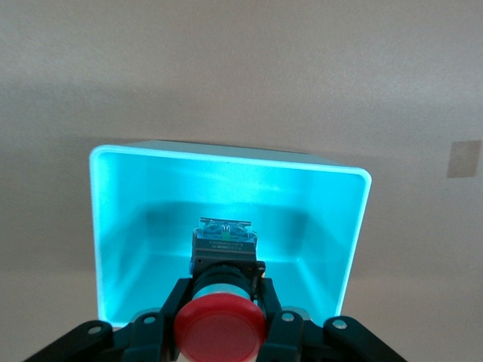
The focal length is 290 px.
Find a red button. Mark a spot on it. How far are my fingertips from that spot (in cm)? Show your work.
Where the fingertips would meet: at (225, 294), depth ~ 16.4 cm
Red button: at (220, 327), depth ~ 11.2 cm
Forward = object depth - fingertip depth = 11.2 - 16.4 = -5.2 cm
Right of the fingertips ~ 0.1 cm
Down from the fingertips ~ -0.7 cm
Distance = sqrt(forward**2 + right**2 + down**2) = sqrt((-5.2)**2 + 0.1**2 + (-0.7)**2) = 5.2 cm
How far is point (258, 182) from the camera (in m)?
0.225
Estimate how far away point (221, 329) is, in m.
0.112
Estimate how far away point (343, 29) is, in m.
0.198
